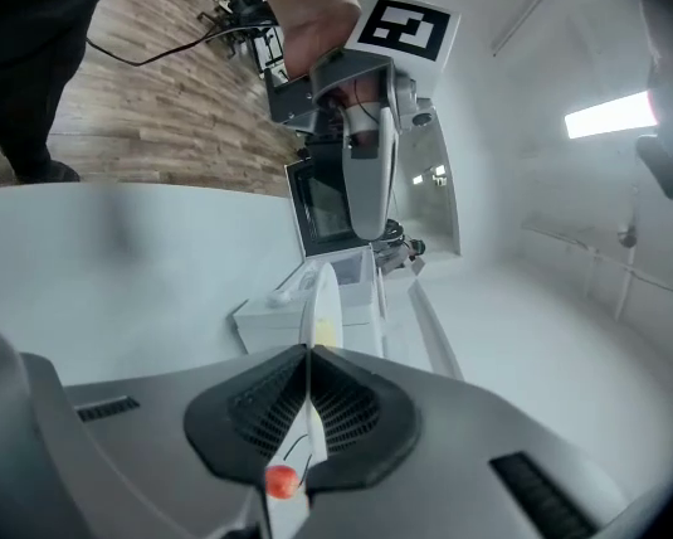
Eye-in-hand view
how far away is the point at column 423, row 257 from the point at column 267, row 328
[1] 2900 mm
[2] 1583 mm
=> 1
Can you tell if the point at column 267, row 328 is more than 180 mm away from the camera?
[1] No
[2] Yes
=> 2
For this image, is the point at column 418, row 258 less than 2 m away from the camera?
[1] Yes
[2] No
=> 2
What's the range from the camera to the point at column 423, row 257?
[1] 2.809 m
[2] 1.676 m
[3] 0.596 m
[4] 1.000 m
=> 1
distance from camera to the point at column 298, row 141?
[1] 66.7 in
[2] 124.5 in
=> 2
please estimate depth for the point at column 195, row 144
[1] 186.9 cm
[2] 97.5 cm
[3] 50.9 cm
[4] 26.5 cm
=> 2
